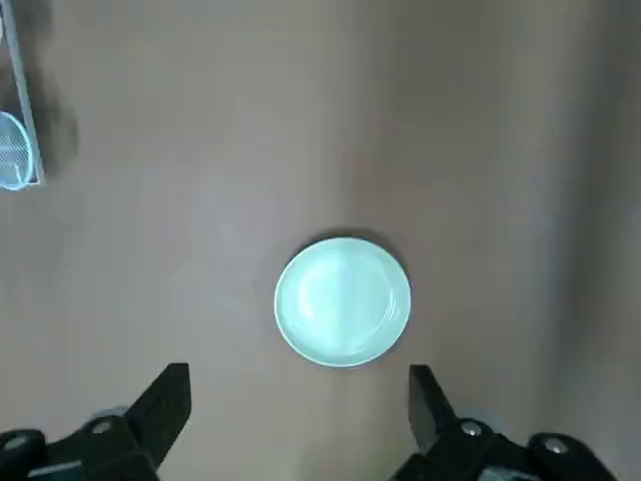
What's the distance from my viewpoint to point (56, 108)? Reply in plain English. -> The depth is 20.6 inches.
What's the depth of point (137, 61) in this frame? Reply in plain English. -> Approximately 20.2 inches.
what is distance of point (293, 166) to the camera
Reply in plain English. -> I'd estimate 21.6 inches.
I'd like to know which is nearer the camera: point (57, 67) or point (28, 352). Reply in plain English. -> Point (57, 67) is nearer.
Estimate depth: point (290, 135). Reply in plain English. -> The camera is 21.2 inches from point (290, 135).
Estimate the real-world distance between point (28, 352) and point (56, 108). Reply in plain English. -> Roughly 14.6 inches.
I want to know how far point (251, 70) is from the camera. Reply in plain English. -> The camera is 20.4 inches from point (251, 70).
